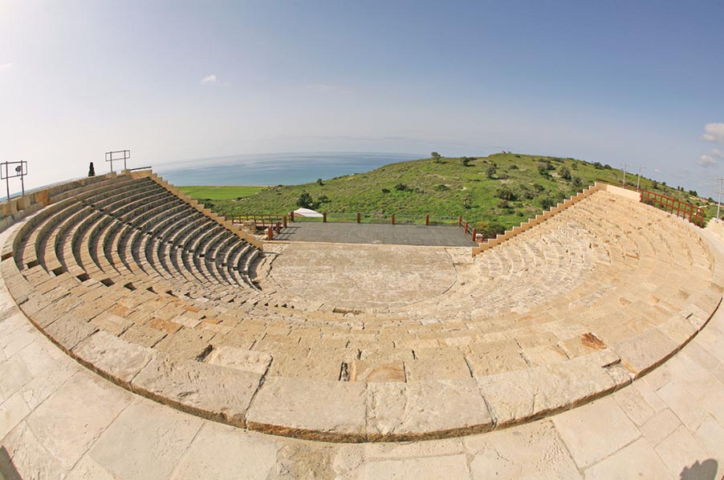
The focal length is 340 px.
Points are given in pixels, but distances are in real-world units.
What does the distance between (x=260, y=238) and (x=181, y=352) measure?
16478 mm

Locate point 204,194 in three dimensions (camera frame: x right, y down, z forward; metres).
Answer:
(-36.60, -10.62, 78.94)

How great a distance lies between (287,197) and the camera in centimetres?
4762

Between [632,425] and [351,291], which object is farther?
[351,291]

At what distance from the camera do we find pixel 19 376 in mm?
4098

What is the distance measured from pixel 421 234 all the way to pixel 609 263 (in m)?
11.4

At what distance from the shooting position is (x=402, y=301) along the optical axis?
41.0ft

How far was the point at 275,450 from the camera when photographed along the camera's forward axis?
10.1 feet

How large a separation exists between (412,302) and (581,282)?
210 inches

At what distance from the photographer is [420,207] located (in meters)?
34.2

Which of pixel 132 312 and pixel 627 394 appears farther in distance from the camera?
pixel 132 312

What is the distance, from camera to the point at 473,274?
15461 millimetres

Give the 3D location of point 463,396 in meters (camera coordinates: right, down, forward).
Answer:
(1.06, 1.63, 3.55)

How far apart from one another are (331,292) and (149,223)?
9043 millimetres

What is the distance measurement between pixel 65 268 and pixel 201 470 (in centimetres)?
775

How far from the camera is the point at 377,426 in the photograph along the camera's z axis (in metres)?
3.17

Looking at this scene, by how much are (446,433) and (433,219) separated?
77.3 ft

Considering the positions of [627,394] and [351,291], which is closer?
[627,394]

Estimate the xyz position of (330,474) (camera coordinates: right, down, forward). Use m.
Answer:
(-0.27, 1.98, 2.86)

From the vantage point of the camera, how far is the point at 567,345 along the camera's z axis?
15.1 ft

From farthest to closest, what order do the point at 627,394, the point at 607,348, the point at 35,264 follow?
the point at 35,264 → the point at 607,348 → the point at 627,394

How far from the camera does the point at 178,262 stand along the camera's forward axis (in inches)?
517

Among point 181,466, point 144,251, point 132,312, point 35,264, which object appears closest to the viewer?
point 181,466
